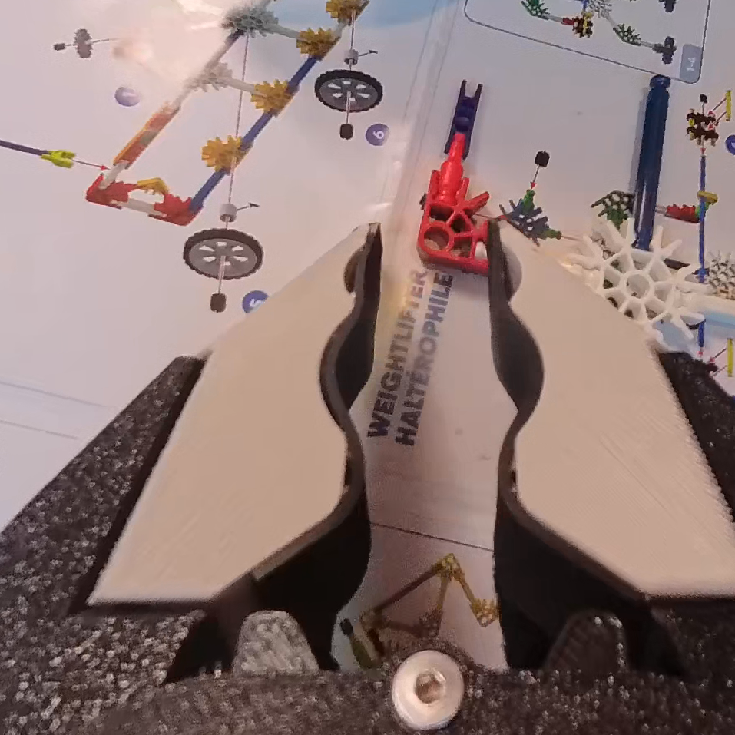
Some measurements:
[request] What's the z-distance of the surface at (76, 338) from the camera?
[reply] I'd estimate 15.6 cm.
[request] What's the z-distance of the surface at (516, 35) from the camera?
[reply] I'd estimate 16.8 cm.
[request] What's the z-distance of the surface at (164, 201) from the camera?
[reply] I'd estimate 16.1 cm.
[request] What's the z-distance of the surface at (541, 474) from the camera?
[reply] I'd estimate 7.6 cm.
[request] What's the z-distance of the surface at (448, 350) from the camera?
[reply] I'd estimate 15.5 cm.
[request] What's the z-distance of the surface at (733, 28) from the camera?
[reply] I'd estimate 16.8 cm.
